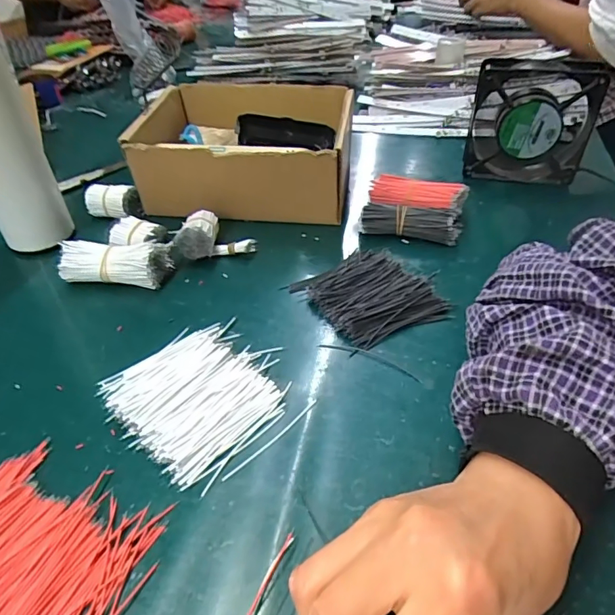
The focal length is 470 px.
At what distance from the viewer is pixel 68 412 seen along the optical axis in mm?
323

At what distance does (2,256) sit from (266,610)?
1.344ft

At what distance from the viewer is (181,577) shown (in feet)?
0.80

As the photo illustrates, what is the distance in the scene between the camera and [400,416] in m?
0.32

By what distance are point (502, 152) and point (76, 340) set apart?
472 millimetres

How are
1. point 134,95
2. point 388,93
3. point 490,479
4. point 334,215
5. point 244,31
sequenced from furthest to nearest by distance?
point 244,31, point 134,95, point 388,93, point 334,215, point 490,479

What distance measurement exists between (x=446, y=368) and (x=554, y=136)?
0.31 meters

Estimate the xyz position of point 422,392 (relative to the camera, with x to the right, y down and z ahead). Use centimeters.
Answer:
(7.9, 5.9, 32.8)

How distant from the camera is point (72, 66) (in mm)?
803

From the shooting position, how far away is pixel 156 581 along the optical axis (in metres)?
0.24

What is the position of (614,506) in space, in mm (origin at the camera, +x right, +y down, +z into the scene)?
(171, 111, 263)

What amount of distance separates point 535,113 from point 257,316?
348mm

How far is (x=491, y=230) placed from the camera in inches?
22.36

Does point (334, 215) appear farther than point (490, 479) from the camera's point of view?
Yes

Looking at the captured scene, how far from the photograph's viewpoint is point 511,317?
0.29 meters

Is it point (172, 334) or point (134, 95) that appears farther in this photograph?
point (134, 95)

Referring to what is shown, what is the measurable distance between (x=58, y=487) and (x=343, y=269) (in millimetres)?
266

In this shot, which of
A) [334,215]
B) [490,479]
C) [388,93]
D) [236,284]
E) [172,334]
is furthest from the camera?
[388,93]

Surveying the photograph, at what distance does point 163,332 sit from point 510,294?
0.26m

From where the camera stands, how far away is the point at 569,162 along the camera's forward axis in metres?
0.51

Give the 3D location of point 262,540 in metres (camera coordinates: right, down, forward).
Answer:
(-0.025, 0.127, 0.258)

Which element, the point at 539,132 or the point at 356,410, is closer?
the point at 356,410

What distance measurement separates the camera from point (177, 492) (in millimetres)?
279
